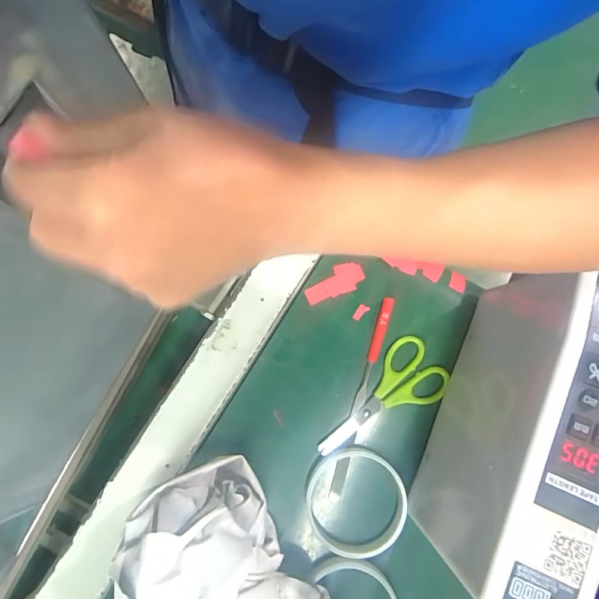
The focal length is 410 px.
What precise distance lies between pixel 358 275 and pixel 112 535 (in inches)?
12.20

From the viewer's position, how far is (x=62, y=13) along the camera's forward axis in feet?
0.553

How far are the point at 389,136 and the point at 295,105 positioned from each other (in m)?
0.077

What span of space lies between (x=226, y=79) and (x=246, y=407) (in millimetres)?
272

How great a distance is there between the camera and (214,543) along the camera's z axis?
0.267 m

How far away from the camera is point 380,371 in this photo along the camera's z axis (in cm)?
36.6

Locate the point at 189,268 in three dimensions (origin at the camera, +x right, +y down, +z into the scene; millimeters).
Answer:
(-39, -11, 144)

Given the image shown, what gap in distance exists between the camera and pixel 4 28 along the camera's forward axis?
15.0 cm

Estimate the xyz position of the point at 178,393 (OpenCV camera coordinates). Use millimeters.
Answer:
(-108, 84, 362)

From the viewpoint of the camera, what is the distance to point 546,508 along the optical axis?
0.215 m

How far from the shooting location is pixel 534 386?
0.240 meters

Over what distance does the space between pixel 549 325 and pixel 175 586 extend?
11.38 inches

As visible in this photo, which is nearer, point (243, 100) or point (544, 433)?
point (544, 433)

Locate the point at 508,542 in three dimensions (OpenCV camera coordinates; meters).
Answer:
(0.109, 0.127, 0.212)

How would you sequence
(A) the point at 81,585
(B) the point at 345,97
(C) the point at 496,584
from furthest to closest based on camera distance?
(A) the point at 81,585 > (B) the point at 345,97 > (C) the point at 496,584

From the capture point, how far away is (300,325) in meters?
0.381

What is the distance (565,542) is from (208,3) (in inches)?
15.57

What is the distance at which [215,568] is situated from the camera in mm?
258

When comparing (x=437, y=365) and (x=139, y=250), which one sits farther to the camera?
(x=437, y=365)

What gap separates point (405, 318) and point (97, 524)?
12.56 inches

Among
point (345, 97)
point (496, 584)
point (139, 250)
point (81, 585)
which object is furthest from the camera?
point (81, 585)

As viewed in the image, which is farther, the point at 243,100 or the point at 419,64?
the point at 243,100

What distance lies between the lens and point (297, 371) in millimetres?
374
